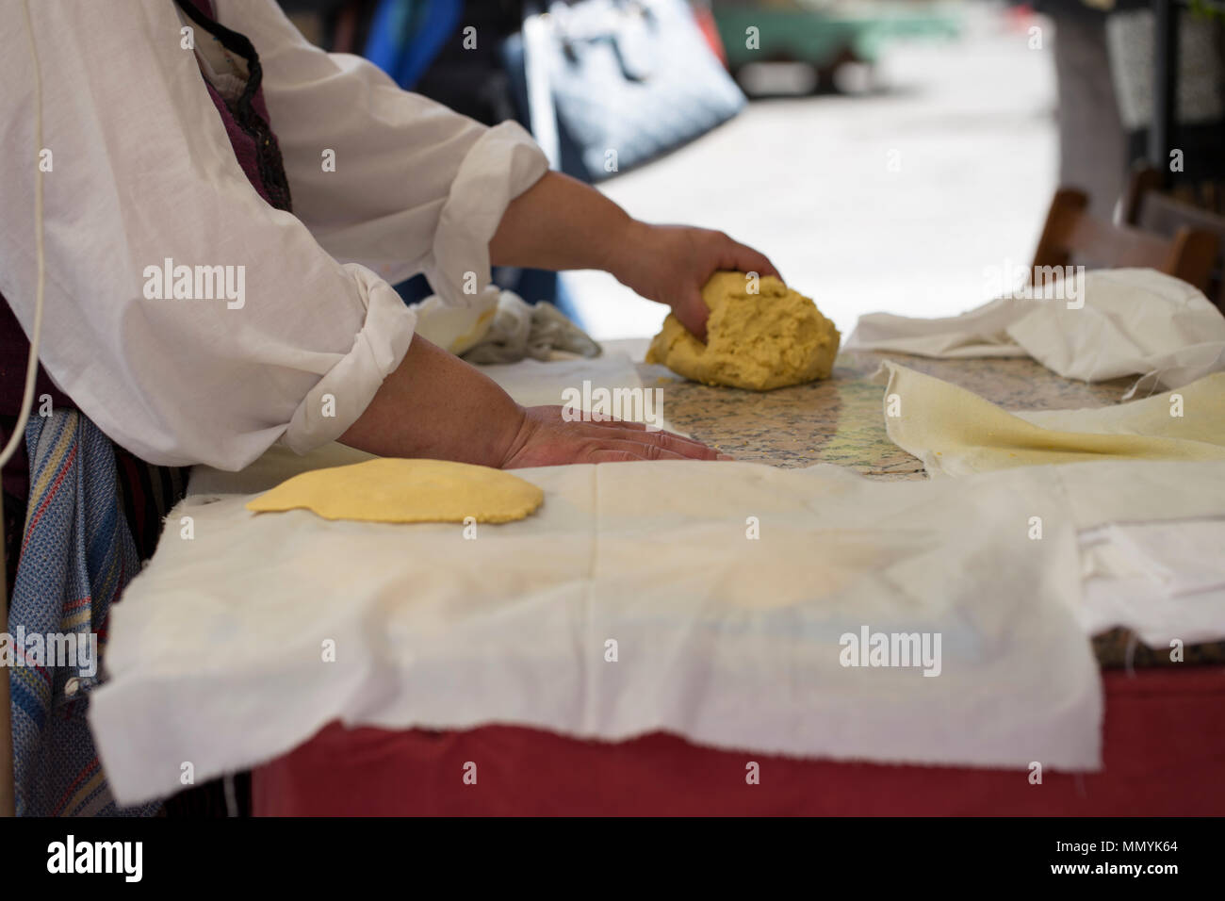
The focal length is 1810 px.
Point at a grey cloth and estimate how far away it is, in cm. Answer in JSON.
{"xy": [530, 334], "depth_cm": 186.5}
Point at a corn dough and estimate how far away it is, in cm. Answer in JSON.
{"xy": [405, 492], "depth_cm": 121.3}
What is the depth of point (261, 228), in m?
1.23
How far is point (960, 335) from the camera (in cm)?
180.3
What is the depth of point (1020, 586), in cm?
112.8
